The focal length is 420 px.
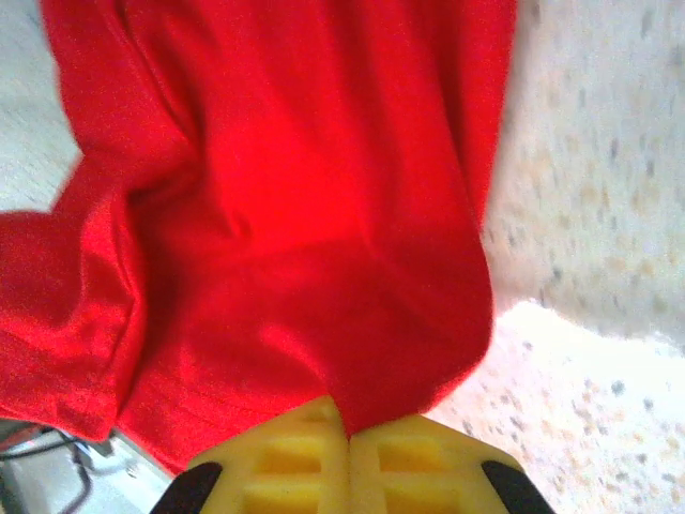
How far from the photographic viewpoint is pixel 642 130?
0.090 m

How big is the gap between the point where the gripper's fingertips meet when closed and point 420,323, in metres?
0.038

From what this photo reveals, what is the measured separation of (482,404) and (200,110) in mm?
143

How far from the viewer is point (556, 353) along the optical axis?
0.116 m

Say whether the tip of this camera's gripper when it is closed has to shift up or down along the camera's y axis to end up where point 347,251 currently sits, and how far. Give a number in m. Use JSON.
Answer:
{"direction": "up", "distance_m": 0.038}

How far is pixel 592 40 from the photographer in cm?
9.1

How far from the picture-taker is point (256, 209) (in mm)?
152

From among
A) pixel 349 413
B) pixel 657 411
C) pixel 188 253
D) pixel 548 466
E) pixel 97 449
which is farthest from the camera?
pixel 97 449

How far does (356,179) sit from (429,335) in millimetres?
50

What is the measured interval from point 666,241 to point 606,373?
38 millimetres

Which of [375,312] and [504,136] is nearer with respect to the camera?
[504,136]

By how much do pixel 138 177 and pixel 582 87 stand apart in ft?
0.515

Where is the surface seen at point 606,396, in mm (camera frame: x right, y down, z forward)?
(70, 36, 111)

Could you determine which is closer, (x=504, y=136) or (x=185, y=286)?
(x=504, y=136)

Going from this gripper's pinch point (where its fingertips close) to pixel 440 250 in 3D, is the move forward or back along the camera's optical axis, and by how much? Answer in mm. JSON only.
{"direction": "forward", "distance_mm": 26}

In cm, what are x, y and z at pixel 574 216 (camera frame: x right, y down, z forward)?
(5.7, -1.1, 10.3)

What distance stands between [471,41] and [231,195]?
0.311 ft

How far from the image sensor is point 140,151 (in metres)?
0.174

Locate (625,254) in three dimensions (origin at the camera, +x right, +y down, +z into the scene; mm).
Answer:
(67, -2, 99)

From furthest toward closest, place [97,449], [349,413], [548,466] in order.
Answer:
[97,449]
[548,466]
[349,413]

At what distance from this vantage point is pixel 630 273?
99 mm

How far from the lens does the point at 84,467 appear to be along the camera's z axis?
40.8cm

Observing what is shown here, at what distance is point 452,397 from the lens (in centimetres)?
13.9

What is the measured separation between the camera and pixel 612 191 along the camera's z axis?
3.81 inches

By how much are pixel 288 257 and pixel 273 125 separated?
0.149ft

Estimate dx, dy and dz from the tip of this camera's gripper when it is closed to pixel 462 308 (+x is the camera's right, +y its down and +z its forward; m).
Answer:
(0.032, -0.021, 0.024)

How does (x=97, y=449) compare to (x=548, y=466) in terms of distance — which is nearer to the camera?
(x=548, y=466)
